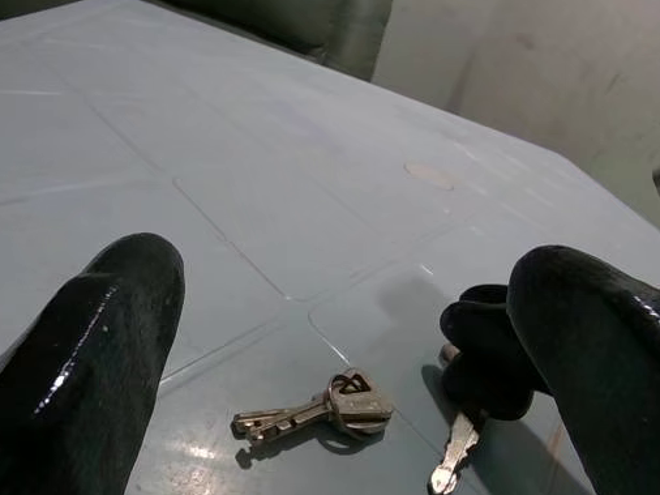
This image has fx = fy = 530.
Operator: Could you estimate how much farther the surface at column 348, row 207 is from the camera than the surface at column 423, row 319 in meters? Tell me briefly.
Robot: Roughly 0.088 m farther from the camera.
Operator: What's the spatial distance between the surface at column 427, row 387 and the surface at column 436, row 351 in meters? Tell me briefly.
Robot: About 0.028 m, straight-line.
Operator: What is the distance between the camera and the surface at column 436, row 351 in meters? Tell me briefly.
Robot: Depth: 0.236 m.
Operator: What's the depth of the surface at column 228, row 213 in this frame in meters? Tell me briefly.
Robot: Roughly 0.273 m.
Operator: Is the surface at column 187, row 140 nearer to the point the photo was taken from than the surface at column 427, row 387? Reply YES or NO.
Robot: NO
Operator: Where along the depth axis is the surface at column 238, row 311, counting from the camera in meters? Answer in a sentence.
Robot: The surface at column 238, row 311 sits about 0.206 m away.
Operator: Tell me how far it is between the surface at column 348, row 207 and the surface at column 238, row 311. In meters, please. Tell me briefly.
Robot: Close to 0.153 m.
Operator: what's the real distance the surface at column 228, row 213 to the surface at column 187, row 140
In meters, please. Tell me briefly.
Robot: Estimated: 0.092 m.
